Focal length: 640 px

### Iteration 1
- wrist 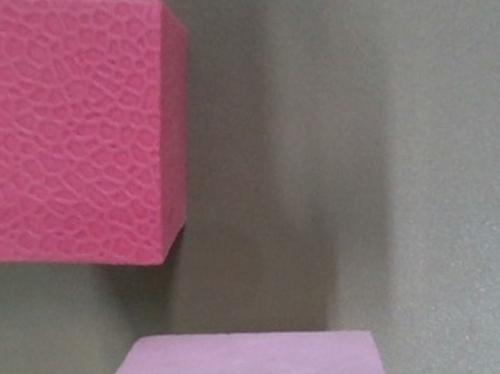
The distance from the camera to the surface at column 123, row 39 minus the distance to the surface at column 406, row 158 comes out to -54 mm.
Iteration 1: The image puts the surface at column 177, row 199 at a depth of 181 mm.

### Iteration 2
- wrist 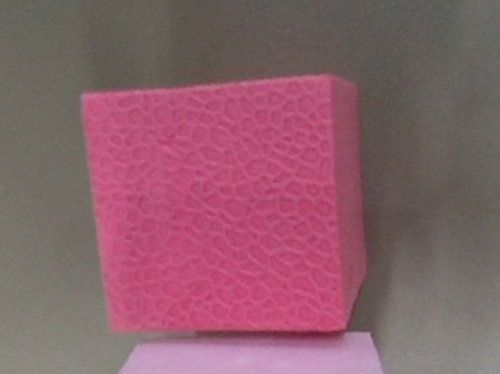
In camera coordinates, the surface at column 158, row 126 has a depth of 153 mm.

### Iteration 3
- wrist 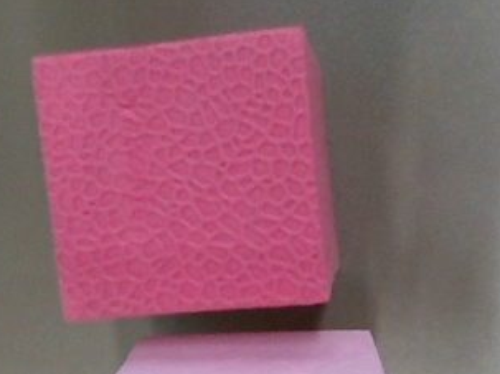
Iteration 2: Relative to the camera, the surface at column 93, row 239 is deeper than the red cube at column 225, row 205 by 96 mm.
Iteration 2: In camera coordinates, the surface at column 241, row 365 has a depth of 140 mm.
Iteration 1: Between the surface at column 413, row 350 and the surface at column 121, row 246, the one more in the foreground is the surface at column 121, row 246.
